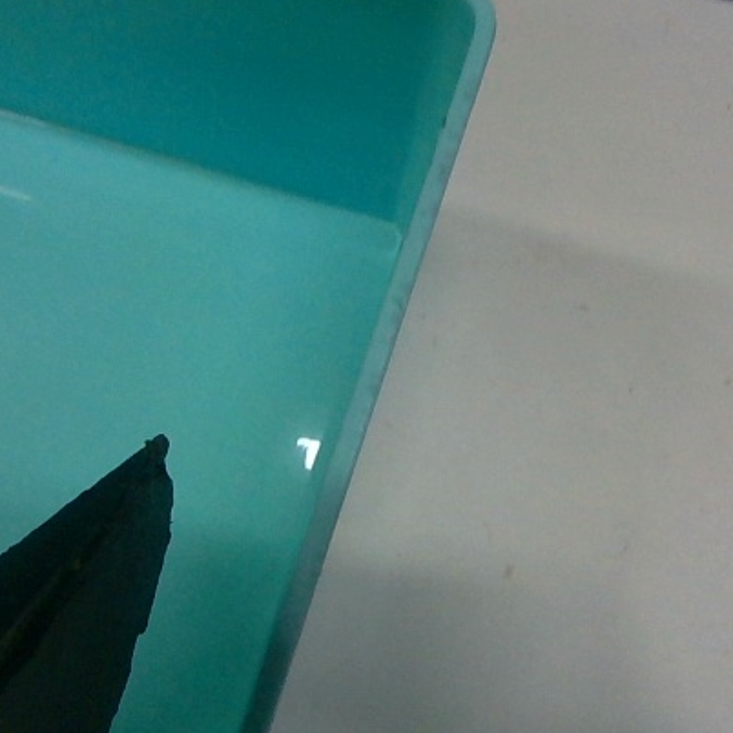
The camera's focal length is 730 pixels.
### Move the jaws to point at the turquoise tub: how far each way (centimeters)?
left by 9.1 centimetres and up by 1.1 centimetres

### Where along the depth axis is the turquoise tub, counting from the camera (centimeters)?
21.5 centimetres

